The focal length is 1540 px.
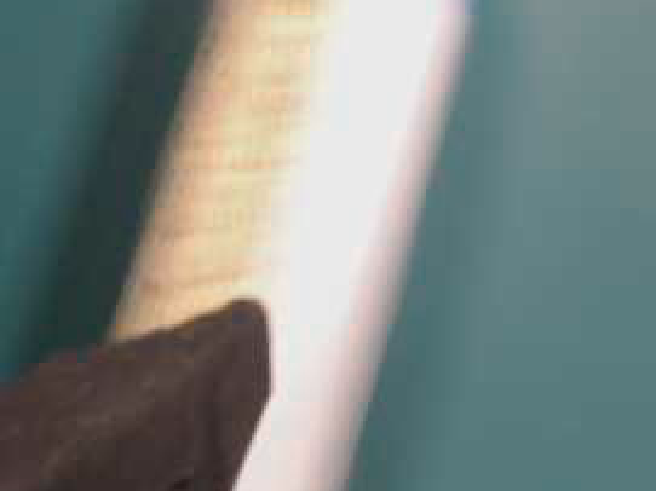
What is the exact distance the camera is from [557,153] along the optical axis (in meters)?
0.265

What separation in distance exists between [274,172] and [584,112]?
0.072 metres

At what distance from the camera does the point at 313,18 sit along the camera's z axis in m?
0.220

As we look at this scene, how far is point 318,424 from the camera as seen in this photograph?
0.250 metres

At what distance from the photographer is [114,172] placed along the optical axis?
0.909ft

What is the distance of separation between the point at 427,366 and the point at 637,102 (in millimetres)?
58

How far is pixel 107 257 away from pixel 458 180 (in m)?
0.063

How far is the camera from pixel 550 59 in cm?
26.8

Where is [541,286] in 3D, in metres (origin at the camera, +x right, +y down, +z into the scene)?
(0.036, 0.007, 0.260)

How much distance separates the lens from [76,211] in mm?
277

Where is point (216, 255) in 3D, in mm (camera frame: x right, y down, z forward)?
(-15, 1, 214)

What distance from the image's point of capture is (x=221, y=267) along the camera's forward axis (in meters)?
0.213

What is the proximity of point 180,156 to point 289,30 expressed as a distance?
6.1 centimetres

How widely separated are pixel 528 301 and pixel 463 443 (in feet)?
0.088

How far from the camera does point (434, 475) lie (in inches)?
10.05

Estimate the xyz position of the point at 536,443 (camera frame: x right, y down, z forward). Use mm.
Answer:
(34, 33, 253)

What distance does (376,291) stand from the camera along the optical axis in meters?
0.262

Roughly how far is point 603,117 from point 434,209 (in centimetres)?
3.3
